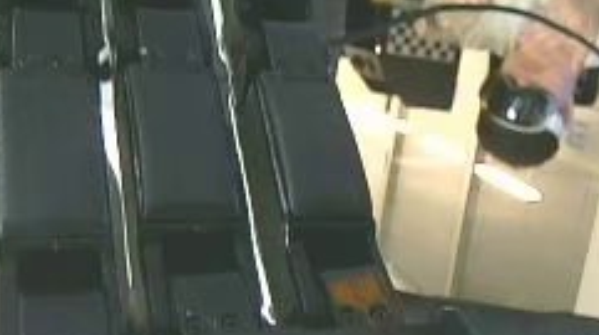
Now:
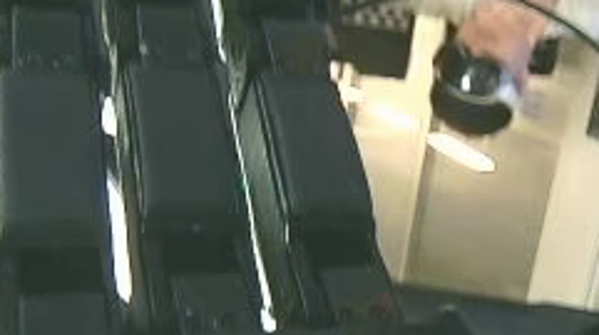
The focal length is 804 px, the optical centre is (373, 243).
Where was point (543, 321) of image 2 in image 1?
[558, 328]
